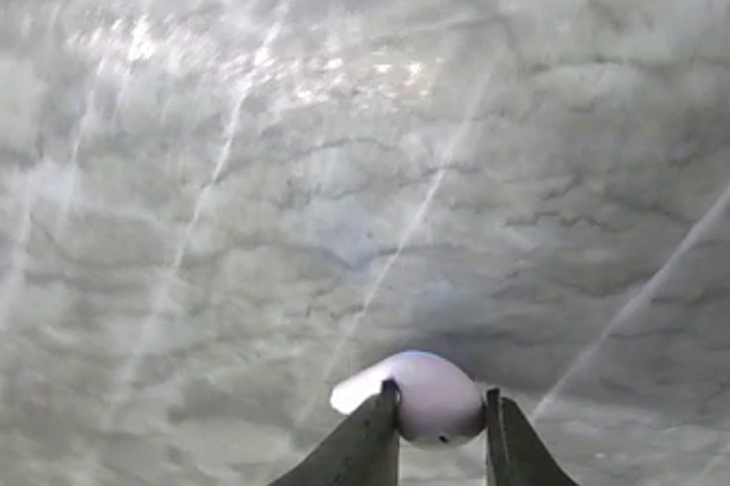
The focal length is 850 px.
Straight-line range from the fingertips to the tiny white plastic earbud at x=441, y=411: 0.1 centimeters.
